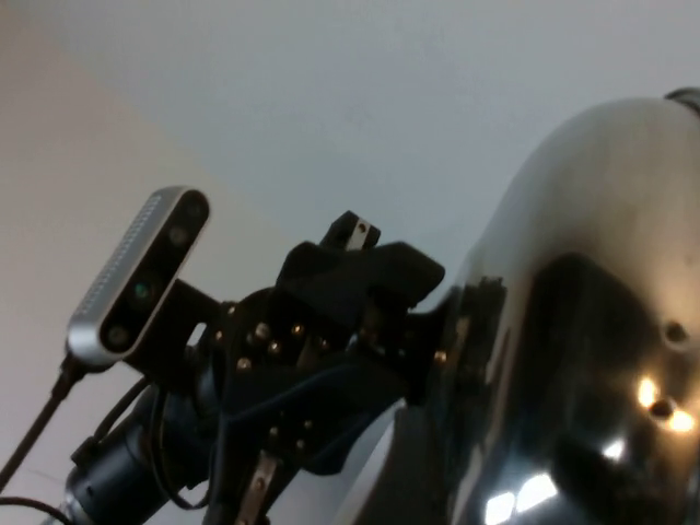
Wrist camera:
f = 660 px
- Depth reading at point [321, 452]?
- 9 inches from the camera.
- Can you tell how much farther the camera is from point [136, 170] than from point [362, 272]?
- Point [136, 170] sits 25 inches further back.
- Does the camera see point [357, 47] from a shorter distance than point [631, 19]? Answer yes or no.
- No.
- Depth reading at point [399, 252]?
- Roughly 9 inches from the viewpoint.
